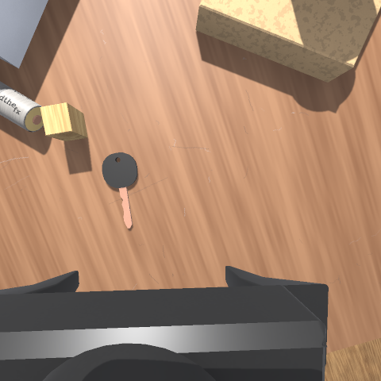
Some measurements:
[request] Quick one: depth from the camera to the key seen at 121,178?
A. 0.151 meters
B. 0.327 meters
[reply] A. 0.151 meters
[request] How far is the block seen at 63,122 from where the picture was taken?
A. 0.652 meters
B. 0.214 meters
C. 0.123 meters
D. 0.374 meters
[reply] C. 0.123 meters
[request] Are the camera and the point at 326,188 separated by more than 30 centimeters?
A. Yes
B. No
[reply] B. No
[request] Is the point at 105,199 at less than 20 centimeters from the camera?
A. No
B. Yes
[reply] B. Yes
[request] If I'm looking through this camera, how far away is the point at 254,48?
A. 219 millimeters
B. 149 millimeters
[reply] B. 149 millimeters
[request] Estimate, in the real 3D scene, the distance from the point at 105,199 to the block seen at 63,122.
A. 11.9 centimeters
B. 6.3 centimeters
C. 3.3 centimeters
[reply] B. 6.3 centimeters
